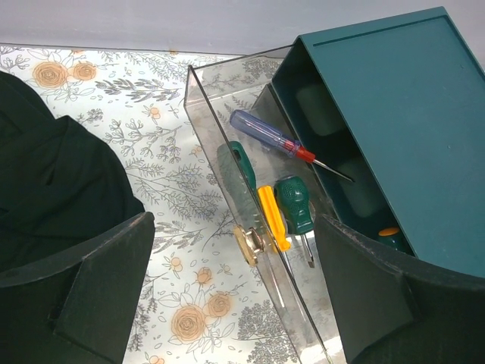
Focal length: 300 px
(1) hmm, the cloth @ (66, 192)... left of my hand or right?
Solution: Left.
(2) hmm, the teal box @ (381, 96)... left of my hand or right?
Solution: Right.
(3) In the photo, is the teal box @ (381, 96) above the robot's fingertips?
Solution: Yes.
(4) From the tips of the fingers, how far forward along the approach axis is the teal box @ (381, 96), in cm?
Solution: Approx. 18.2 cm.
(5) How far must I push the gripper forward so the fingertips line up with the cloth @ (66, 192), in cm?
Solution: Approx. 10.6 cm.
